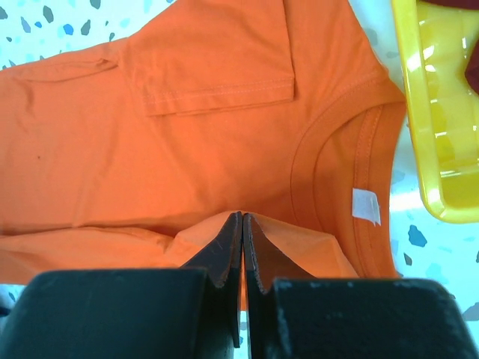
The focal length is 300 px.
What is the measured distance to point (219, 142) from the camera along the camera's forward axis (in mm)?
292

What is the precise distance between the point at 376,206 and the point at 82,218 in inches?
14.25

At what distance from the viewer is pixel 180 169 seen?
0.316 m

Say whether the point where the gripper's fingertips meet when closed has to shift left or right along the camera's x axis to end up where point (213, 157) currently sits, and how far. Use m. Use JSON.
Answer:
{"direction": "left", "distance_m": 0.032}

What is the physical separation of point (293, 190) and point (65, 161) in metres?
0.296

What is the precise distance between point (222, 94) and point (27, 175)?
32.6 centimetres

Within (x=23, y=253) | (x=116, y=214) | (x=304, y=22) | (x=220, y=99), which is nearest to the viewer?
(x=304, y=22)

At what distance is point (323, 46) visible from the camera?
0.780 ft

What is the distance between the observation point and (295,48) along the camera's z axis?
245 mm

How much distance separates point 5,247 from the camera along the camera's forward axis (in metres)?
0.457

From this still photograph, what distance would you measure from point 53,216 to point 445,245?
472 millimetres

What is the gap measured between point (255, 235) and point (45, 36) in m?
0.379

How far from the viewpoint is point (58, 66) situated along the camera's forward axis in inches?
13.36

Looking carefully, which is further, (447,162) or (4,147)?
(4,147)

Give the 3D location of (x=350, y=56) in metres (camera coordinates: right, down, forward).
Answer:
(0.083, -0.101, 0.231)

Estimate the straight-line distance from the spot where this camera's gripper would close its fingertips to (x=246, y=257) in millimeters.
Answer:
58

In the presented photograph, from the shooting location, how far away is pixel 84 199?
1.255 feet

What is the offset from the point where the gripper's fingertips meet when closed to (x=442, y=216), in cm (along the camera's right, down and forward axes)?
(12.7, 0.3, 3.6)

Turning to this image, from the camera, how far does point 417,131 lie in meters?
0.176

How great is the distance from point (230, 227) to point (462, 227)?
219 millimetres

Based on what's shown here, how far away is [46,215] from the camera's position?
0.419 meters

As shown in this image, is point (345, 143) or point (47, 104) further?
point (47, 104)

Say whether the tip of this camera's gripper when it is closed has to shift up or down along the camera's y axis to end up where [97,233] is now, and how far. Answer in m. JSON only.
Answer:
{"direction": "down", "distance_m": 0.045}

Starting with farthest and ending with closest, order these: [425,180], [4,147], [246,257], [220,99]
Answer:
[4,147] > [220,99] > [425,180] > [246,257]

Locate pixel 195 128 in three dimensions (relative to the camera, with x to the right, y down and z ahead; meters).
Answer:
(-0.050, -0.056, 0.297)

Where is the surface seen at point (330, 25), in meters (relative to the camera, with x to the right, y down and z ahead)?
(0.067, -0.126, 0.232)

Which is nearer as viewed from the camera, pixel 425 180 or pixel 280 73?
pixel 425 180
